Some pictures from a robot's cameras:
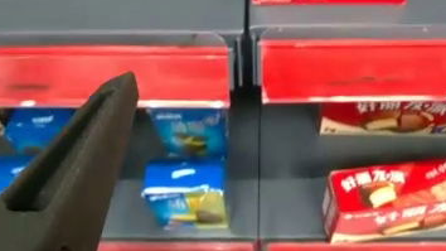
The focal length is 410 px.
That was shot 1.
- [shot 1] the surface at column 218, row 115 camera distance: 53.0 centimeters
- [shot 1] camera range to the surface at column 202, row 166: 47.5 centimeters
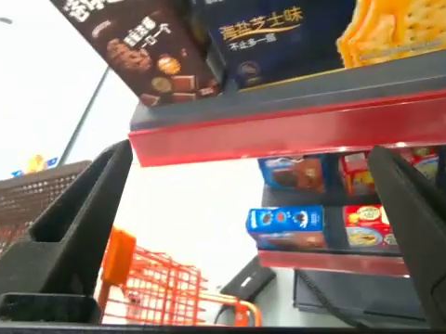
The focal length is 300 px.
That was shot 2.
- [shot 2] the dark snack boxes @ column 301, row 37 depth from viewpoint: 19.7 centimeters
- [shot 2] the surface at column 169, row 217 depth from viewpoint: 130.6 centimeters
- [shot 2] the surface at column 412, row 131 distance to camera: 19.9 centimeters
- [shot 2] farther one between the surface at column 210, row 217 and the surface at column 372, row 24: the surface at column 210, row 217
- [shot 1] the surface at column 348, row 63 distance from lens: 22.6 centimeters
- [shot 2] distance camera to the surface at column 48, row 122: 163.0 centimeters
